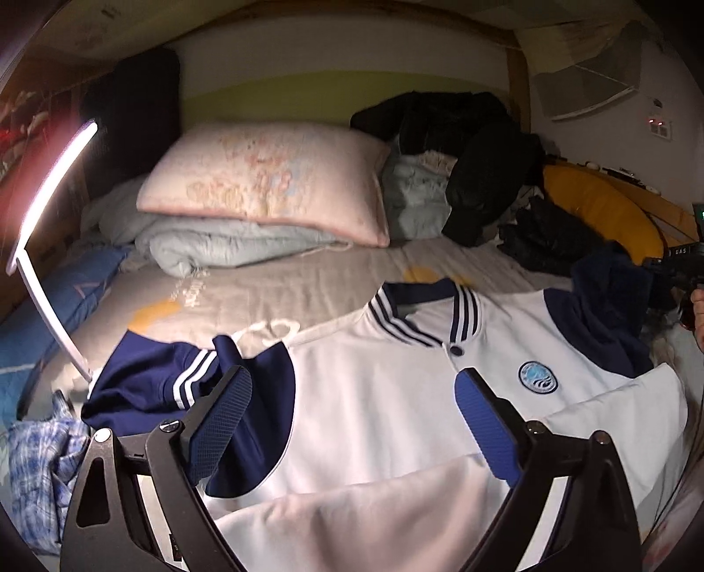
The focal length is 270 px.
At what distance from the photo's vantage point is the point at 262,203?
22.75 inches

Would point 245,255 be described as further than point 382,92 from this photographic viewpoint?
No

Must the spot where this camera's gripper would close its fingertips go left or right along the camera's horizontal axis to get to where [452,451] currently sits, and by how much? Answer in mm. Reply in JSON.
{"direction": "right", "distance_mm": 99}

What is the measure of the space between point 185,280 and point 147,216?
0.264 meters

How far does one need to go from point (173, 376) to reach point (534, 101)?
1.611m

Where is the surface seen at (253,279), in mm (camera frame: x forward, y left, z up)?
(562, 211, 31)

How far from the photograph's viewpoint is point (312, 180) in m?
0.573

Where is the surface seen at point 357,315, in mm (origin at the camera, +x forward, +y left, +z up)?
(419, -12, -34)

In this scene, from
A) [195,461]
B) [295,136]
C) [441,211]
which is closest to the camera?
[195,461]

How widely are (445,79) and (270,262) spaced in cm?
103.9

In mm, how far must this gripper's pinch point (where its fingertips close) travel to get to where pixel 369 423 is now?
167

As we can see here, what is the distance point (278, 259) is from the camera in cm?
63.1

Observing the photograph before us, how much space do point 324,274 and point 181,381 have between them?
0.353m

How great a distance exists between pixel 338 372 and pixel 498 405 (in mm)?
266

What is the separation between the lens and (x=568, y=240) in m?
0.448

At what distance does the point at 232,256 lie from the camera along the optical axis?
1.945 feet

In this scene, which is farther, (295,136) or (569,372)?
(295,136)

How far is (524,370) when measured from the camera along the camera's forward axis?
0.941 ft

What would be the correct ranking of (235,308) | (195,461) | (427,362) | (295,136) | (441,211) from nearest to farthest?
(195,461) → (427,362) → (235,308) → (295,136) → (441,211)

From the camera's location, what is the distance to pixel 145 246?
0.608 meters

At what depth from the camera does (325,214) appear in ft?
1.926

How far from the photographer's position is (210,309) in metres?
0.471

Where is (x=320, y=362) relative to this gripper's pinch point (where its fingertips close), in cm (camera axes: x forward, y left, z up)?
(21.7, 4.0, -5.5)

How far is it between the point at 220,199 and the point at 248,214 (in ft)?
0.264

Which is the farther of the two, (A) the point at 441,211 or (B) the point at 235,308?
(A) the point at 441,211

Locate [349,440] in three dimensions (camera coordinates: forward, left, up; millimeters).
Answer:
(245, 1, -148)

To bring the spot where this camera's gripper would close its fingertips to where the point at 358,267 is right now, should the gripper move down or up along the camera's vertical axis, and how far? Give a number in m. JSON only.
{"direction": "up", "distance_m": 0.091}
